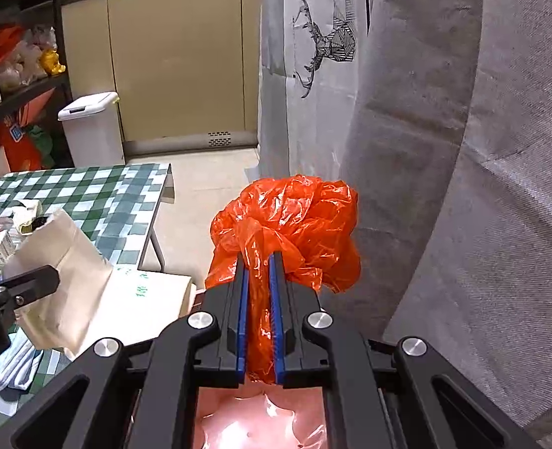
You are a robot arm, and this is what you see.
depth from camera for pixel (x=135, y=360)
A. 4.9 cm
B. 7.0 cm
B
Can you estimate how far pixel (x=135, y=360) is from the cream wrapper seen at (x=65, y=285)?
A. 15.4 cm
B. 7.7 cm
A
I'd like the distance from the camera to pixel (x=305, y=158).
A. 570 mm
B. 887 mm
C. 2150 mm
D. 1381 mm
A
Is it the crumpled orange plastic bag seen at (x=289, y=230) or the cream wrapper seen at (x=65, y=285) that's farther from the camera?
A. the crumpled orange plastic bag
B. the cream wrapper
B
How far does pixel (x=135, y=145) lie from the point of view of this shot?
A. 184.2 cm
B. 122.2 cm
B
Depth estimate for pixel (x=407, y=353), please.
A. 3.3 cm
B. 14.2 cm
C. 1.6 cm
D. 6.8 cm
D
